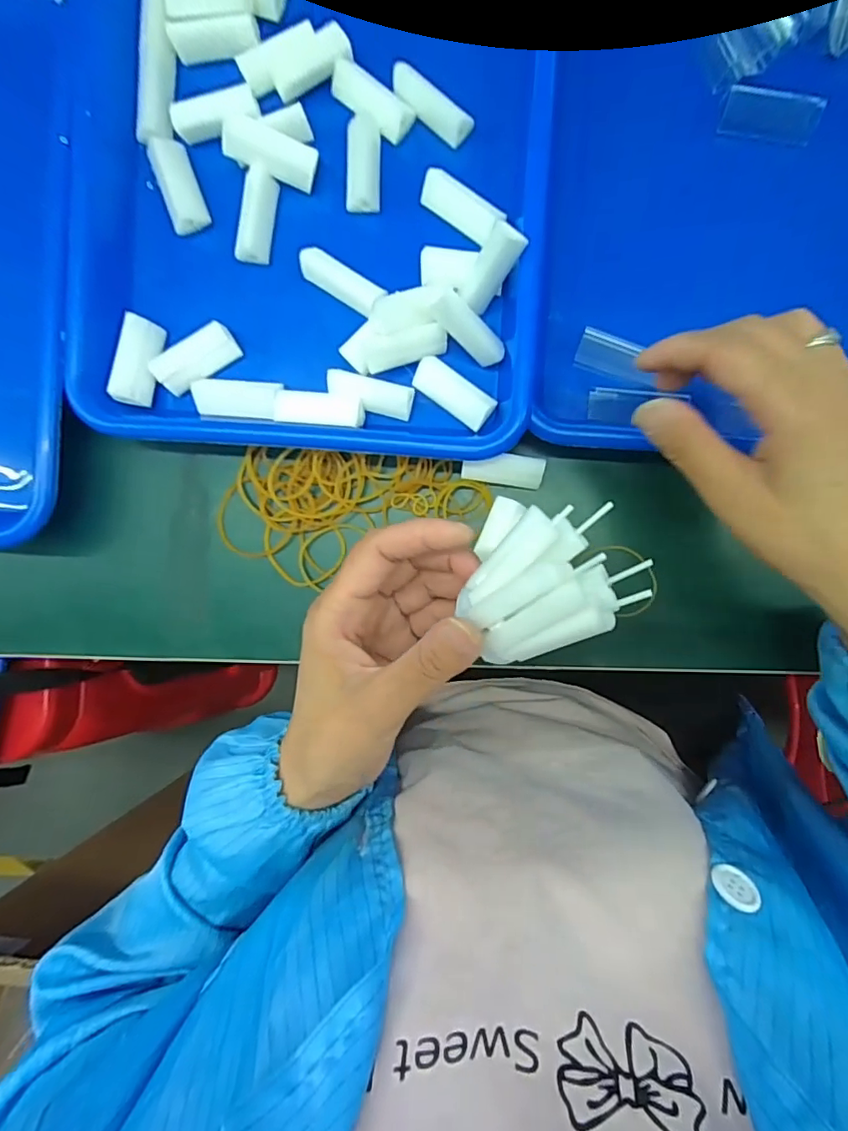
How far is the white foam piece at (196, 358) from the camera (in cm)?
29.5
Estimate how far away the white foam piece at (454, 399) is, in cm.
29.7
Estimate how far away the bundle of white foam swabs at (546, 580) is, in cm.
20.8
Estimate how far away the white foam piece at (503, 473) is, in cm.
30.1
